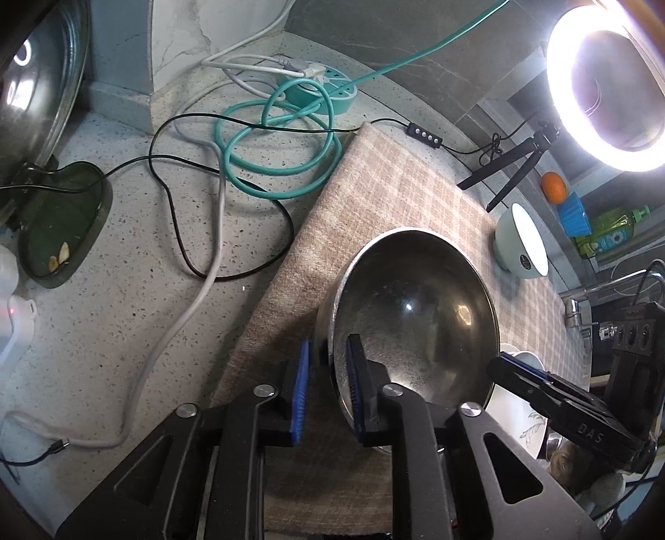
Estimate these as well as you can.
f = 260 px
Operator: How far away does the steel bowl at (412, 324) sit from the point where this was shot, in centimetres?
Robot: 18.2 cm
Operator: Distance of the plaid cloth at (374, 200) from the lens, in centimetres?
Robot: 24.2 cm
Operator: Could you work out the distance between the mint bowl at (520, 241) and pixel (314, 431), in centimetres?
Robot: 30.3 cm
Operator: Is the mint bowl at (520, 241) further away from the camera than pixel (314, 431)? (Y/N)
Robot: Y
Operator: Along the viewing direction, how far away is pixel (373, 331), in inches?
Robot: 6.7 in
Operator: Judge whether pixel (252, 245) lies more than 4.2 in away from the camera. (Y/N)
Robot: Y
